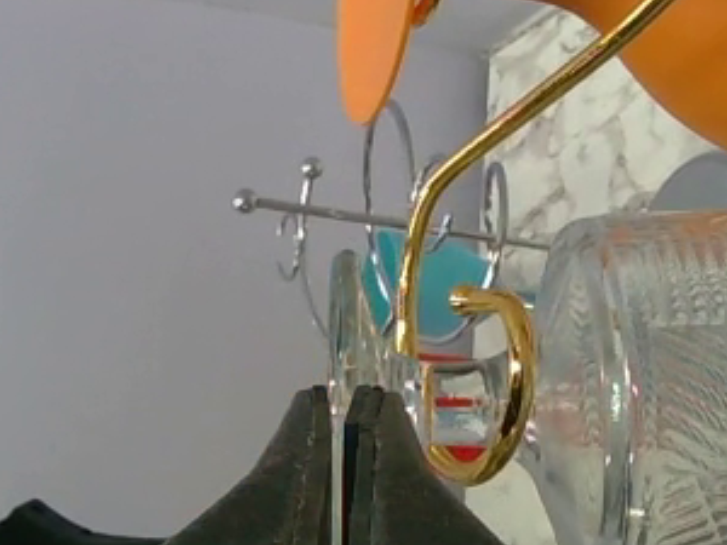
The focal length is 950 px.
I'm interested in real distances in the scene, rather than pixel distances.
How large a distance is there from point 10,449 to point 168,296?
0.197m

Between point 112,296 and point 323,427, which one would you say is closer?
point 323,427

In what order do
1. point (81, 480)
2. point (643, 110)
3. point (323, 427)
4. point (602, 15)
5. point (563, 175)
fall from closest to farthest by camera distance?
point (323, 427)
point (602, 15)
point (643, 110)
point (563, 175)
point (81, 480)

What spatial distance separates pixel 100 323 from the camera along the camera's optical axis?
0.895 meters

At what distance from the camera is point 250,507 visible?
3.75 inches

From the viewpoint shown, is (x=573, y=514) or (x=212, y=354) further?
(x=212, y=354)

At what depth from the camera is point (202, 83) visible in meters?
0.940

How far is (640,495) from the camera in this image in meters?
0.147

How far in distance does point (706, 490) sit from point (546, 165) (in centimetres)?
71.4

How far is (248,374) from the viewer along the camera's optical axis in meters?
0.934

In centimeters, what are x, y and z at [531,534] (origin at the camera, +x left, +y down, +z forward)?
(-14.3, 22.2, 79.8)

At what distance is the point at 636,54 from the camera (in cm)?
23.0

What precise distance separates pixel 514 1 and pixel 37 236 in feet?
1.613

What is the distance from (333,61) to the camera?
984 millimetres

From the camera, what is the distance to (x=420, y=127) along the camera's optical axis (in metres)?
1.007

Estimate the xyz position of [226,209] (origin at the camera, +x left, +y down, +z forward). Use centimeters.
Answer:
(13.4, -6.1, 93.9)

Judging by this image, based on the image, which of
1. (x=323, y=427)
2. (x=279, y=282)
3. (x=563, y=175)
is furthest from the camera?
(x=279, y=282)

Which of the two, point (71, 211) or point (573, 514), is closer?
point (573, 514)

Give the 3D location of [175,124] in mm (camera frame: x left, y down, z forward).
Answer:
(182, -143, 930)

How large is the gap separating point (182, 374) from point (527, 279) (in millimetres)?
338

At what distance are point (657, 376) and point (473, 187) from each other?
84.3 centimetres

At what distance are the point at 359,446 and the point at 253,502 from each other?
2.1 cm

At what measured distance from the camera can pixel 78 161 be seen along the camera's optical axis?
90.0cm
